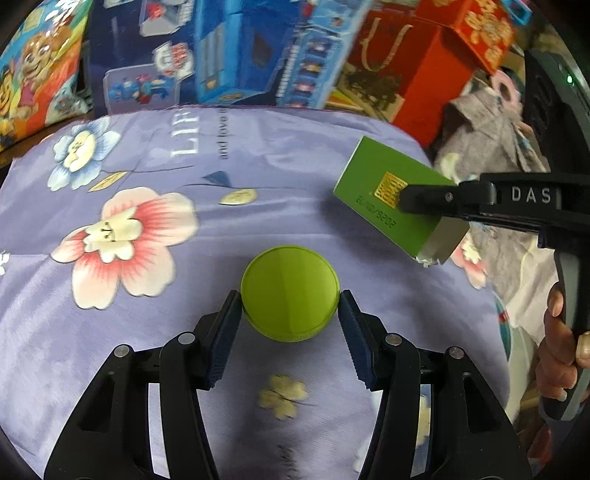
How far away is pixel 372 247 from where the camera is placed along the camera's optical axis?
274 mm

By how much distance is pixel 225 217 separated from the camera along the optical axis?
231 mm

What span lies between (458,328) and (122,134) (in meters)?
0.557

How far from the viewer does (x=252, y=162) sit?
29.5 cm

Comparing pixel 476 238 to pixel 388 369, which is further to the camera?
pixel 476 238

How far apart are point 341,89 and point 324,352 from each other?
80.5 cm

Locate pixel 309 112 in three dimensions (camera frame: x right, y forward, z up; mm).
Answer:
(37, 346, 218)

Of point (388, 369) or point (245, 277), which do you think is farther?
point (245, 277)

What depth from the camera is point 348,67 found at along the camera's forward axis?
23.64 inches

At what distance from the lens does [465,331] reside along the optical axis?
23.3 centimetres

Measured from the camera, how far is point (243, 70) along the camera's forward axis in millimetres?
270

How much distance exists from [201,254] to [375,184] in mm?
169

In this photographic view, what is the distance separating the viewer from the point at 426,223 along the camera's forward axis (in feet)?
0.460

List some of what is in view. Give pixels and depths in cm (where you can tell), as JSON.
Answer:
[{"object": "purple flowered cloth", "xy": [159, 229], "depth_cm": 19.9}, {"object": "carton", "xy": [384, 199], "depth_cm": 16.5}, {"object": "red gift bag", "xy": [417, 63]}, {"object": "grey cloth", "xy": [490, 122]}, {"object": "round lime-green lid", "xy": [290, 292], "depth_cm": 12.1}]

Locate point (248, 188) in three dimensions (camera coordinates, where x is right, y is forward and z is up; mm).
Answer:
(-47, 262, 60)

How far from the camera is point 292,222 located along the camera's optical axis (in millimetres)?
260

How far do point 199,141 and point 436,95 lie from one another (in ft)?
1.921

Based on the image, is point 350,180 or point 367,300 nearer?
point 350,180
